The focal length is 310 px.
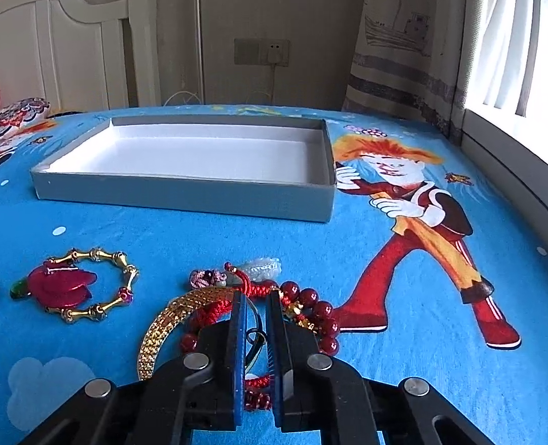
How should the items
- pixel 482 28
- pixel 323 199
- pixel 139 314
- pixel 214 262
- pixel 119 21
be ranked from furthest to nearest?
1. pixel 119 21
2. pixel 482 28
3. pixel 323 199
4. pixel 214 262
5. pixel 139 314

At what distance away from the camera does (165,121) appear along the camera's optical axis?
0.376m

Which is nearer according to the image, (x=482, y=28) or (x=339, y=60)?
(x=482, y=28)

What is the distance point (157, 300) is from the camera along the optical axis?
173 mm

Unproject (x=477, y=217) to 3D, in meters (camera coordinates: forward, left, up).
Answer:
(0.260, -0.200, 0.005)

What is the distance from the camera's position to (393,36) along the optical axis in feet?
1.858

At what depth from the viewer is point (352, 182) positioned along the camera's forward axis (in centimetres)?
29.8

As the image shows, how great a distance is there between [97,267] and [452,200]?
12.72 inches

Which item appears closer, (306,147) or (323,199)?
(323,199)

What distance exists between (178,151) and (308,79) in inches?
28.96

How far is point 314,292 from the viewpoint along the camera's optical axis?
172mm

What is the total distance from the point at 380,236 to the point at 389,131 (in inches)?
11.17

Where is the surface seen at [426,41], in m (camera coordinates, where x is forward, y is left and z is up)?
(0.548, -0.343, 0.396)

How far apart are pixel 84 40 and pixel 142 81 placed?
30.2cm

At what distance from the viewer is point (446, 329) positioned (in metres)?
0.160

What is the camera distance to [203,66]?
0.858 meters

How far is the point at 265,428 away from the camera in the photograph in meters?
0.116

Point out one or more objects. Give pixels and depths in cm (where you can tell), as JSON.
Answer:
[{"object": "red bead bracelet", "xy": [317, 302]}, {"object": "box", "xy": [178, 199], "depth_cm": 24.0}, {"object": "wide gold bangle", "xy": [163, 331]}]
